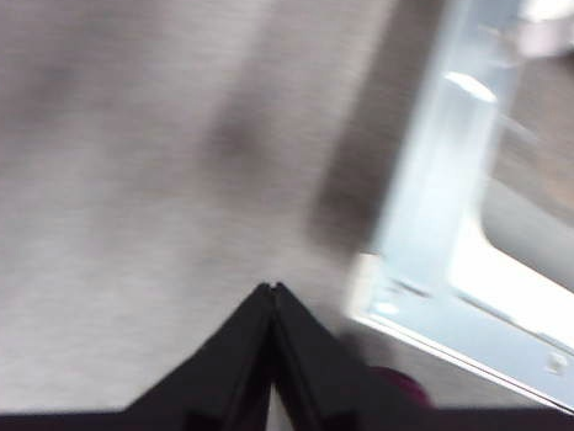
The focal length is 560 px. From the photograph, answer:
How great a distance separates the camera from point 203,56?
194mm

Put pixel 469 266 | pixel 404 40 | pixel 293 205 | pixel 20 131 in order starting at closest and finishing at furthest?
1. pixel 20 131
2. pixel 469 266
3. pixel 293 205
4. pixel 404 40

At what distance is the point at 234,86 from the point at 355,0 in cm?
6.5

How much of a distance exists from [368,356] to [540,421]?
0.17 m

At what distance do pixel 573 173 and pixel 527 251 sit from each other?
0.161 feet

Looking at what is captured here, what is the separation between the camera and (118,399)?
0.605ft

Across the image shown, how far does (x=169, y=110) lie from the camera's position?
0.19 metres

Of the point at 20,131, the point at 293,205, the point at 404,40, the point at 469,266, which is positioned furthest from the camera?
the point at 404,40

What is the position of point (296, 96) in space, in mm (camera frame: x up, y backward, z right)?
(45, -211, 4)

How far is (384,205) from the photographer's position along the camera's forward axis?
0.23 metres

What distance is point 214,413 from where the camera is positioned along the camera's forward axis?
0.08 metres

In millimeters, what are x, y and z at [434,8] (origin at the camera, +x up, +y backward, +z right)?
(89, -239, 63)

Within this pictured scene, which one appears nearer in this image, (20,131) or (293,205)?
(20,131)

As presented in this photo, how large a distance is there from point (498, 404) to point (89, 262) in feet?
0.62

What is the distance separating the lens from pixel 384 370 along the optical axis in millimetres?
210

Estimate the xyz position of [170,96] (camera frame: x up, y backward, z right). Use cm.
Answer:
(4.1, -18.9, -4.0)

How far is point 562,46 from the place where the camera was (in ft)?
0.60

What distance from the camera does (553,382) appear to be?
0.664ft

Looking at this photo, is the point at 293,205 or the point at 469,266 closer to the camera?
the point at 469,266

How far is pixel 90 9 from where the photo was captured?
17.7 cm

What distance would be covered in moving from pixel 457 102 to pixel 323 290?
85 millimetres

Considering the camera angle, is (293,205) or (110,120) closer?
(110,120)
